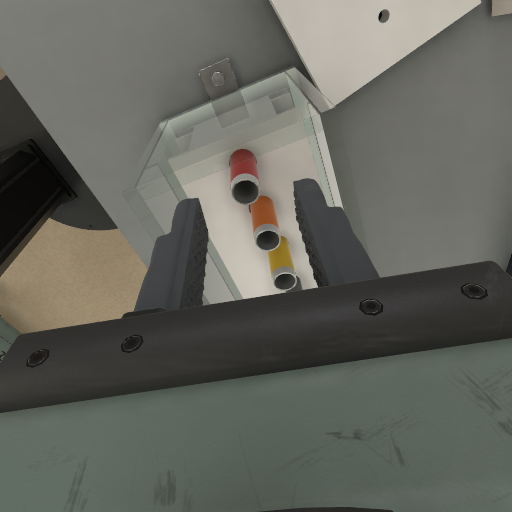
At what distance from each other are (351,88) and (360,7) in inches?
1.85

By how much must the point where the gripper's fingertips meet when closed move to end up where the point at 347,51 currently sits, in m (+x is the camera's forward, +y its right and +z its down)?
(0.071, 0.065, -0.115)

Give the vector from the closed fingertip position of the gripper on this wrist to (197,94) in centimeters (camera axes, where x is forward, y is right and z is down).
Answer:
(10.1, -4.1, -10.0)

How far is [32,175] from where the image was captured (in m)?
0.783

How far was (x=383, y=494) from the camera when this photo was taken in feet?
0.147

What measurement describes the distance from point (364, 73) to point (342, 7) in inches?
1.69

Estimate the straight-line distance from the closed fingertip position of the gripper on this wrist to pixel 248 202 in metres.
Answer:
0.033

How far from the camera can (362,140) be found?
0.959ft

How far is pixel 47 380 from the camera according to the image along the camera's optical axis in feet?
0.227

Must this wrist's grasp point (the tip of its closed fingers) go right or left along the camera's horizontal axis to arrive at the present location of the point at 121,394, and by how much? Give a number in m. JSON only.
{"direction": "left", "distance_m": 0.022}

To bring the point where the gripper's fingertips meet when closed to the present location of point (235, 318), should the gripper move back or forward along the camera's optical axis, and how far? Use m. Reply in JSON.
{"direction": "back", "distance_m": 0.088}

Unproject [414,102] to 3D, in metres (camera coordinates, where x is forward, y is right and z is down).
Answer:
(0.277, 0.126, -0.122)

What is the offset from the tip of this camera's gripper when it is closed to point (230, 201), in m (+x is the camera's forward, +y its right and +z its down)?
(0.078, -0.014, -0.015)

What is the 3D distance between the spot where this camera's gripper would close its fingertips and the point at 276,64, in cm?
15.1

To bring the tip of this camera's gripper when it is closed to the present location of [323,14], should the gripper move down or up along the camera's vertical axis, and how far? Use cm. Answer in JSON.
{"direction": "up", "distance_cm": 13.1}

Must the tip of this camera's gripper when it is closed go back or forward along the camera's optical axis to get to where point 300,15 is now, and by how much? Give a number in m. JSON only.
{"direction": "forward", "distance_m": 0.057}

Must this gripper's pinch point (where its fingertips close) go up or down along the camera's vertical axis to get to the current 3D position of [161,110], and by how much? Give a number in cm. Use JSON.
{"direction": "up", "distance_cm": 9.0}

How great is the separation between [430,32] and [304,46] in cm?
8.4

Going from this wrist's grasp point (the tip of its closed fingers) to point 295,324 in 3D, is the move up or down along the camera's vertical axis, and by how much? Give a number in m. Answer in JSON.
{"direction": "down", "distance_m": 0.036}

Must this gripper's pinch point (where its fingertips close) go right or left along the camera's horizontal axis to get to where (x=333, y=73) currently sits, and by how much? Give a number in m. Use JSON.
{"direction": "right", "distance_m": 0.057}
